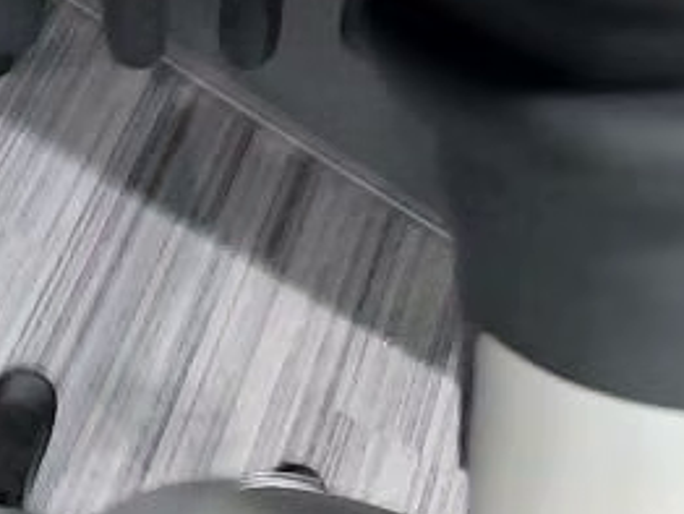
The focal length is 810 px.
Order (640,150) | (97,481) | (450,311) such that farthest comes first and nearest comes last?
(450,311)
(97,481)
(640,150)

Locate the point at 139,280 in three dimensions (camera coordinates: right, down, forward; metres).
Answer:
(-0.176, 0.020, 0.691)

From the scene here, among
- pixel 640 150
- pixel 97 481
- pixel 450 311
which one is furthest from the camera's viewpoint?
pixel 450 311

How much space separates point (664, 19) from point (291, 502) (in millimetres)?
190

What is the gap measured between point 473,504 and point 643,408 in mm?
36

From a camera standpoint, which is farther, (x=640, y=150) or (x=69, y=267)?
(x=69, y=267)

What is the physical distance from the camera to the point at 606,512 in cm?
10.8

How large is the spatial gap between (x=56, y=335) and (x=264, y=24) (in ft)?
1.775

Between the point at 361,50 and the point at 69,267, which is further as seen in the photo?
the point at 69,267

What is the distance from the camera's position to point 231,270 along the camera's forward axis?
73.9cm

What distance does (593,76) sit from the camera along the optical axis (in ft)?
0.239

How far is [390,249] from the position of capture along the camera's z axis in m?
0.842

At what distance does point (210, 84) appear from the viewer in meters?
0.757

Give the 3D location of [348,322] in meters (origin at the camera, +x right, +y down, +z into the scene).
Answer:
(0.003, 0.061, 0.799)

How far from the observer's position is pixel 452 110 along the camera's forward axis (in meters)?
0.083

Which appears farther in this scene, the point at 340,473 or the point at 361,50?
the point at 340,473

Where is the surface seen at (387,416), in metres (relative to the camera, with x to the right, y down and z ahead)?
(0.040, 0.151, 0.806)

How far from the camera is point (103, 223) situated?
0.682m

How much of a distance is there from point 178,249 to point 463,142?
2.132 ft

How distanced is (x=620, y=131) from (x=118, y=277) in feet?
2.124

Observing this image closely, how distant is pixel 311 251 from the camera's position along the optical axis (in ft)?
2.592

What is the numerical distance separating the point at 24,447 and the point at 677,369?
594 mm

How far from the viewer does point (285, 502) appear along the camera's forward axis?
231mm
